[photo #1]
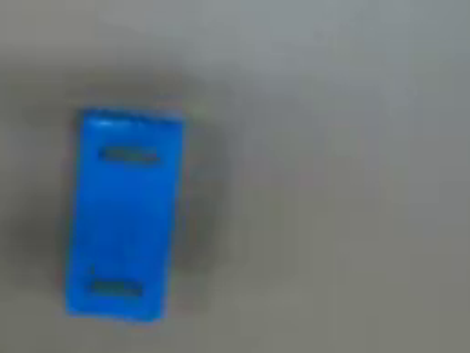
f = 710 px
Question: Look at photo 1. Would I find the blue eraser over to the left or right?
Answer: left

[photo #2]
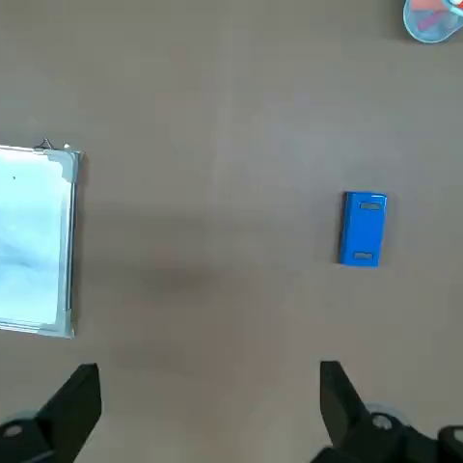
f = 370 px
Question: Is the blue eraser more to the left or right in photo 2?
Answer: right

